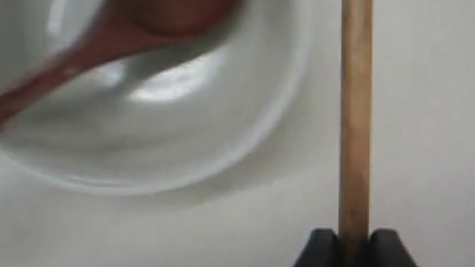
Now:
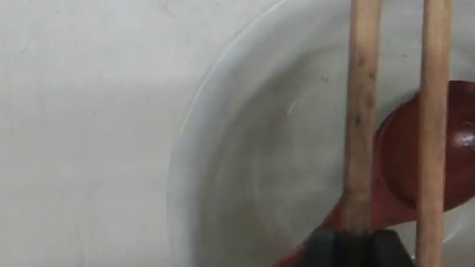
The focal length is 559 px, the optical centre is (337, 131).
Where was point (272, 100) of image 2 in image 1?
out of view
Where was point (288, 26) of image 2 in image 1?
out of view
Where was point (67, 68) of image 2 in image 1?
out of view
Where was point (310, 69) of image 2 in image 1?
out of view
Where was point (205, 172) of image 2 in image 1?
out of view
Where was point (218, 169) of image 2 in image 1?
out of view
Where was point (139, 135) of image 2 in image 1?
out of view
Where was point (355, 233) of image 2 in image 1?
on the gripper
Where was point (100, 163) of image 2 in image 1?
out of view
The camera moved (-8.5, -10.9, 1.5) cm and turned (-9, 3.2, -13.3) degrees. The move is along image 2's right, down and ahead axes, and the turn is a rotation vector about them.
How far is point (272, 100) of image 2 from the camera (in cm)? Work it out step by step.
In image 1: out of view, so can't triangulate
Estimated depth ≈ 18.4 cm
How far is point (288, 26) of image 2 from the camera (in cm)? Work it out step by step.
In image 1: out of view, so can't triangulate
Estimated depth ≈ 15.1 cm
